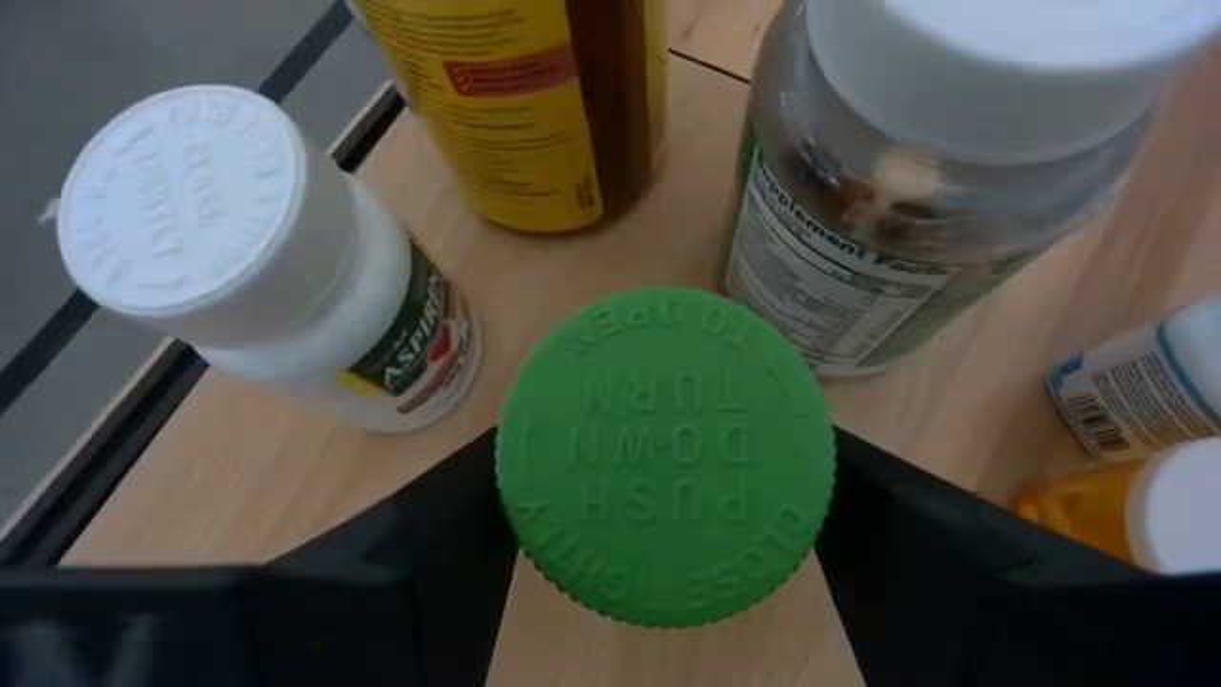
Longest side of the small white bottle — how long? Tell me briefly.
99 mm or so.
i need the depth for the small white bottle
Tell me briefly.
Somewhere near 97 mm.
